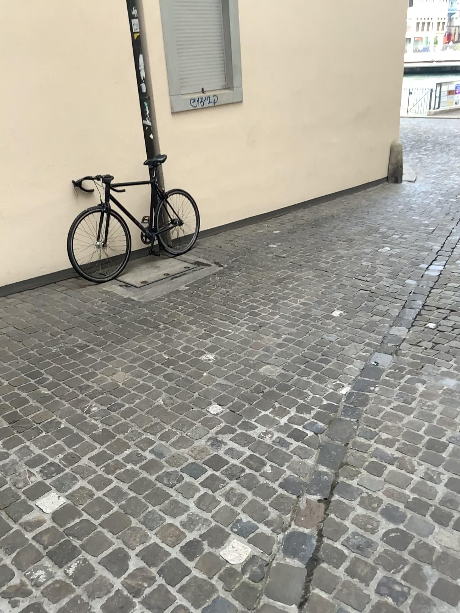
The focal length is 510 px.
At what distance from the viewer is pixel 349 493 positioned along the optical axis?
2.08 metres

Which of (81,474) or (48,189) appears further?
(48,189)

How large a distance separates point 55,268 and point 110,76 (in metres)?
1.79

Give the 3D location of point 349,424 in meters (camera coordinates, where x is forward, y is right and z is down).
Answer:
(2.53, 0.60, 0.62)

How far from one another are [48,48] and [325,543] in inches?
160

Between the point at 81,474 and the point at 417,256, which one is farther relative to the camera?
the point at 417,256

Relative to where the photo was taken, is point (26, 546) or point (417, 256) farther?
point (417, 256)

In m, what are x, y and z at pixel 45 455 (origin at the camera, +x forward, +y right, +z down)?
(2.34, -0.84, 0.71)

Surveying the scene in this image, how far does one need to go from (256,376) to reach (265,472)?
846mm

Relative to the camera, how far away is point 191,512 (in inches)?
78.8

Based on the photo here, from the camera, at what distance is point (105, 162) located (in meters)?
4.73

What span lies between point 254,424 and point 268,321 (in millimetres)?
1275

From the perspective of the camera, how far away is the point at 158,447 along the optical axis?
7.85 ft

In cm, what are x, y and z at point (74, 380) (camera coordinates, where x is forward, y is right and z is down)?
(297, -90, 47)

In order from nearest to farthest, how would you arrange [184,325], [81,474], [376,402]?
1. [81,474]
2. [376,402]
3. [184,325]

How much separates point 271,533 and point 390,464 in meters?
0.66

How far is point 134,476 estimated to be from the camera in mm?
2203

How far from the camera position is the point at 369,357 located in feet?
10.5

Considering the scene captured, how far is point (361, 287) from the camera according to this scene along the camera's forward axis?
430cm

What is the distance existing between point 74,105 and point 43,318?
6.16 ft

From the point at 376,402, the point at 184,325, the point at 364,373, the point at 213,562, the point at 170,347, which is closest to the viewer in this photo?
the point at 213,562

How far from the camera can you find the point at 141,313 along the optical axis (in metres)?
3.92

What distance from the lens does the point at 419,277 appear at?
4477 mm
